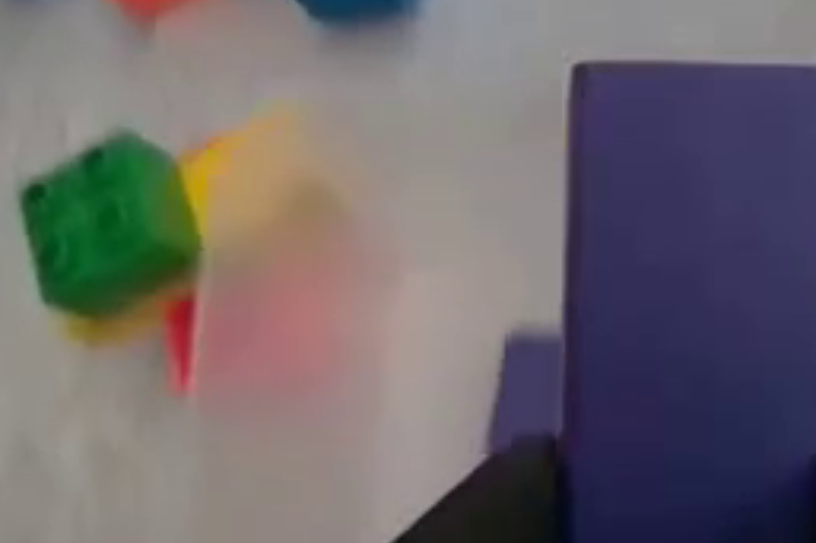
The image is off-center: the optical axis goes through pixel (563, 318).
Write the position of the purple bar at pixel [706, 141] relative to the camera as x, y, z, in inches, using the axes x right, y down, z forward.
(0.5, -0.6, 3.6)

